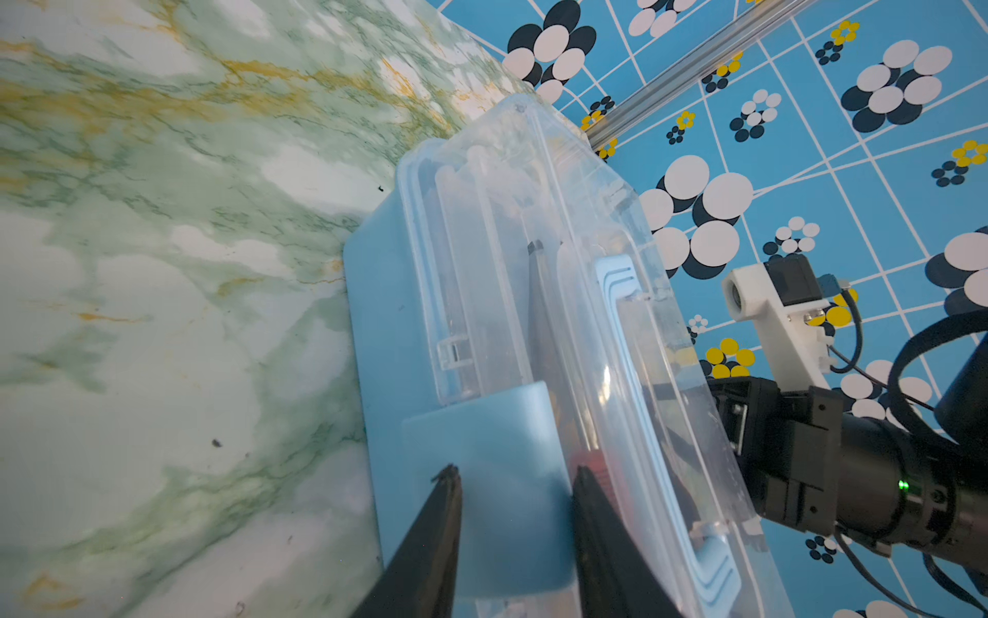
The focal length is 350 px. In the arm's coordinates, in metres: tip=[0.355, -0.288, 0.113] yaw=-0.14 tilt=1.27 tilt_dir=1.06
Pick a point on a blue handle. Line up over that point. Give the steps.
Blue handle: at (711, 565)
Going straight down, the gripper lands at: (512, 486)
Error right in the image ≈ 0.084 m
Error up in the image ≈ -0.017 m
Image right, in the arm's axes = (cos(yaw), sin(yaw)) = (cos(-0.14), sin(-0.14)) = (0.990, -0.140)
Image up, in the arm's axes = (-sin(yaw), cos(yaw)) = (0.140, 0.990)
Move = error right × image right + error up × image up = 0.084 × (0.990, -0.140) + (-0.017) × (0.140, 0.990) = (0.081, -0.029) m
Goal = tip + move = (0.355, -0.288) + (0.081, -0.029) = (0.436, -0.317) m
Length of the move = √(0.081² + (-0.029)²) = 0.086 m
Lined up to begin with (within 0.02 m)? 0.086 ≥ 0.02, so no
